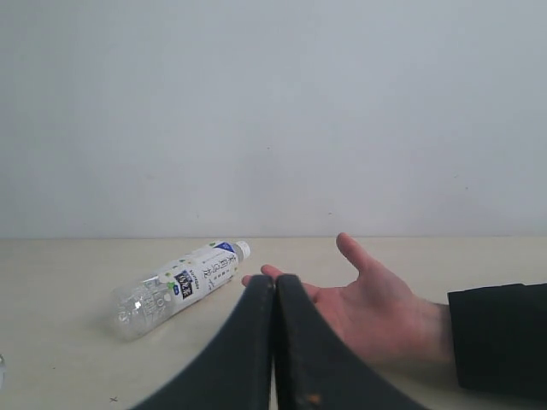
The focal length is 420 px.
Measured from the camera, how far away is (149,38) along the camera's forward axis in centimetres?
68.6

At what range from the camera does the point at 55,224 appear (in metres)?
0.891

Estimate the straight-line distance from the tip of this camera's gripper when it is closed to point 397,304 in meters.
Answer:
0.263

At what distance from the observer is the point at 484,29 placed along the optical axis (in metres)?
0.558

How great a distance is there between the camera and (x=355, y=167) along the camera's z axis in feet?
2.215

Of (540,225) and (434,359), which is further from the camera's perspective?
(540,225)

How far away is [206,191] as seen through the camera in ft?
2.506

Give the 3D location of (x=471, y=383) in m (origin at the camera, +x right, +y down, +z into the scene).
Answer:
(0.156, 0.153, 0.333)

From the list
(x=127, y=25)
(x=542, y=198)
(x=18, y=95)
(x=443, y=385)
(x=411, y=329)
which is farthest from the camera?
(x=18, y=95)

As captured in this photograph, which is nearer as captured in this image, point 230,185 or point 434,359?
point 434,359

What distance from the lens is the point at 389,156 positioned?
654mm

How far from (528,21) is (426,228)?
320 mm

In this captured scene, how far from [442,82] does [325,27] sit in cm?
18.3

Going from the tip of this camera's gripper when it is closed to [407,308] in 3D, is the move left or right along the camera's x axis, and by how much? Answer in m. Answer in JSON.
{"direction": "right", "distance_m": 0.111}

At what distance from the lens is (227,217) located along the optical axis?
77.2 cm

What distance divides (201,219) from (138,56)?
0.994 feet

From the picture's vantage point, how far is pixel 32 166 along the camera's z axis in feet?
2.784

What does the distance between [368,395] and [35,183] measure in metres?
0.940

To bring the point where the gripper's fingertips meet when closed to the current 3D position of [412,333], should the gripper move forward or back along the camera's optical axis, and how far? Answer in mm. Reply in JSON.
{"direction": "forward", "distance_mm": 224}

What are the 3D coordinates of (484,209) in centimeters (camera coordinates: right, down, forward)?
(32.3, 3.3, 64.6)

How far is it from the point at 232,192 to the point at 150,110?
200mm

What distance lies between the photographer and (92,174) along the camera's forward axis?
0.818 m

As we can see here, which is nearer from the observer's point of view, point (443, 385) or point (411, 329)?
point (411, 329)

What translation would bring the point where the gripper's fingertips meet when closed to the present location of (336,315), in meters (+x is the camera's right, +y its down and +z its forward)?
(0.055, 0.079, 0.253)

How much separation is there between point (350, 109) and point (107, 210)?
0.517 metres

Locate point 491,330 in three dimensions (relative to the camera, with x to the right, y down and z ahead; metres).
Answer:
(0.163, 0.105, 0.315)

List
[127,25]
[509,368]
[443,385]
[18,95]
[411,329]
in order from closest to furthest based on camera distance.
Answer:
1. [509,368]
2. [411,329]
3. [443,385]
4. [127,25]
5. [18,95]
